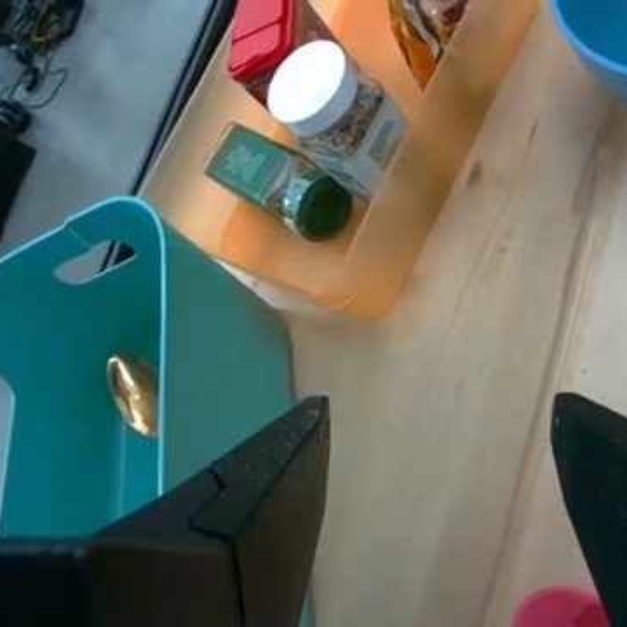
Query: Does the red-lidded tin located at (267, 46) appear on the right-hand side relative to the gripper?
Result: No
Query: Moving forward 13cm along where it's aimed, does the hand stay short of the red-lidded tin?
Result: Yes
